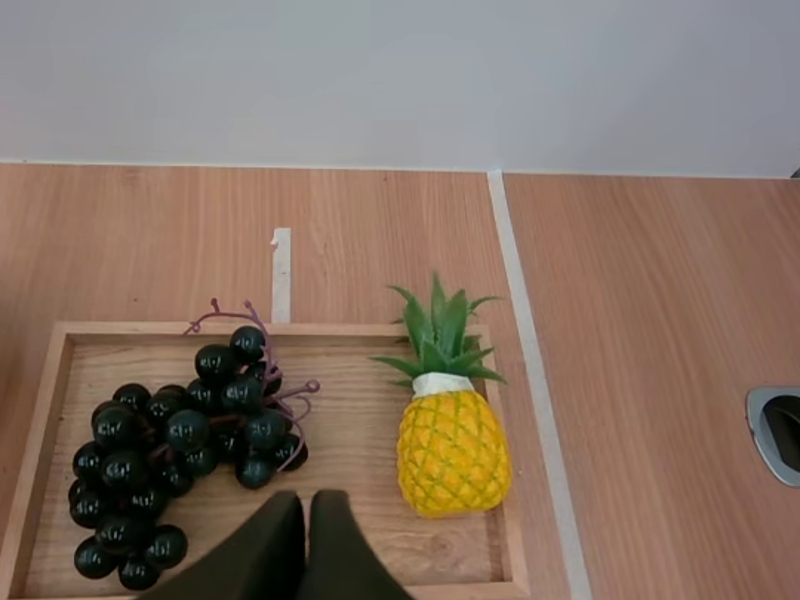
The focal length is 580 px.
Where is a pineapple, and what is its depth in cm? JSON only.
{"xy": [454, 467], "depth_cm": 27.4}
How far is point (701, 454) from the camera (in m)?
0.357
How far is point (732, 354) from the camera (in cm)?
39.1
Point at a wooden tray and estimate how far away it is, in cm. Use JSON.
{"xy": [457, 559], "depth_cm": 30.8}
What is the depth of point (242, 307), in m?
0.376
